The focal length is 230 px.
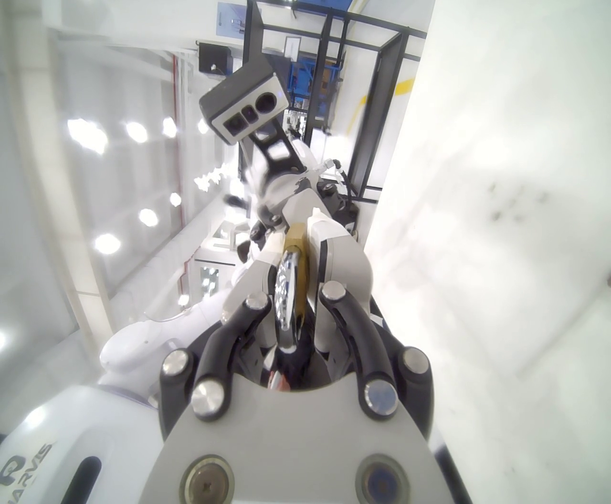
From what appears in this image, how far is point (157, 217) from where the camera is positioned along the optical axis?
5023 millimetres

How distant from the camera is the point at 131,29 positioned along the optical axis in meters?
2.96

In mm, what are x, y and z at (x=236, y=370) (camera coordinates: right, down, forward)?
(-19, 39, 69)

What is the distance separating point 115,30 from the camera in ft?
9.55

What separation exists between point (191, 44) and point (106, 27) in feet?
3.67

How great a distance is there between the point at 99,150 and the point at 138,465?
4682 mm

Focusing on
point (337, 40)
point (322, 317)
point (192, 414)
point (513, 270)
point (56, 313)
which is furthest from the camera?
point (56, 313)

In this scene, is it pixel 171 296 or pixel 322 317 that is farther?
pixel 171 296

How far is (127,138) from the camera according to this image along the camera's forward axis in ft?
12.97

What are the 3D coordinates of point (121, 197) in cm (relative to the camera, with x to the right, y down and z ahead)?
(-314.3, -74.6, 404.6)

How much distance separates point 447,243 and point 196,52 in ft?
15.01

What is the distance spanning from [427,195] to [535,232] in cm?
17.8

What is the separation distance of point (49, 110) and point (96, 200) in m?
1.37

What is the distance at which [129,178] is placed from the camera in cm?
415.6

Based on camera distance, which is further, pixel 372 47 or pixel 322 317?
pixel 372 47

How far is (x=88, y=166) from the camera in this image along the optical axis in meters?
3.38

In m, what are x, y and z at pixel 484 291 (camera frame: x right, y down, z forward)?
(0.195, 0.055, 0.230)

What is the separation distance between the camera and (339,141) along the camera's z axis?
3.58m

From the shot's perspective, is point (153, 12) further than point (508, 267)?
Yes

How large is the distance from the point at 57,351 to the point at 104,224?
2.06 metres

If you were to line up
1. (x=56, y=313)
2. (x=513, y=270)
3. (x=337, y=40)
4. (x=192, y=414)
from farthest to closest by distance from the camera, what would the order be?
(x=56, y=313), (x=337, y=40), (x=513, y=270), (x=192, y=414)

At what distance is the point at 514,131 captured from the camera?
0.699 feet

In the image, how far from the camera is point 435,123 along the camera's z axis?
0.35 meters
